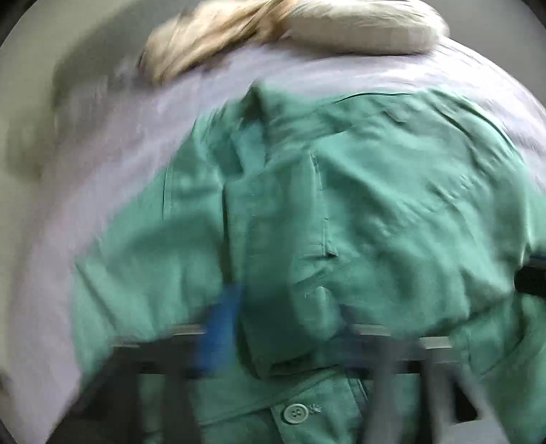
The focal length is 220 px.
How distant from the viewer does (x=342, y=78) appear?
0.966 ft

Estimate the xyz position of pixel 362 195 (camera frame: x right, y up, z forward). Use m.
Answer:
(0.065, 0.019, 0.153)

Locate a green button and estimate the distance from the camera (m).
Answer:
[295,412], 0.097 m

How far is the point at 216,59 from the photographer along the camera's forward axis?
45.3 cm

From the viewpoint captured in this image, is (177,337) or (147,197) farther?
(147,197)

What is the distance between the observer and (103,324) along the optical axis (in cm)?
17.2

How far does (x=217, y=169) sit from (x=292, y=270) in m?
0.140

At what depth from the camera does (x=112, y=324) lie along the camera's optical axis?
0.172 m

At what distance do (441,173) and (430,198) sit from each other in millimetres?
37

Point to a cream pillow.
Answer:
(365,22)

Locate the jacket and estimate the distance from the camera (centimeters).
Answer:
[347, 217], 15.2 centimeters

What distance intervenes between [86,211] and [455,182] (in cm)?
52.2

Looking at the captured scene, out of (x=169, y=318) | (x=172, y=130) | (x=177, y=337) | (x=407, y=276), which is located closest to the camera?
(x=177, y=337)

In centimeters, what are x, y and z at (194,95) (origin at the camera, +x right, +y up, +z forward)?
(-15.5, 24.9, 36.8)

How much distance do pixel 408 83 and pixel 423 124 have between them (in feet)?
0.469

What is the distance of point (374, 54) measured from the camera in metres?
0.312

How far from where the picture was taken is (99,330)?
16.9cm

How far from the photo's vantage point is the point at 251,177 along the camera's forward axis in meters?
0.189

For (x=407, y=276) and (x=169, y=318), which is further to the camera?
(x=169, y=318)

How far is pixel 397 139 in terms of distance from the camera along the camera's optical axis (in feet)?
0.596
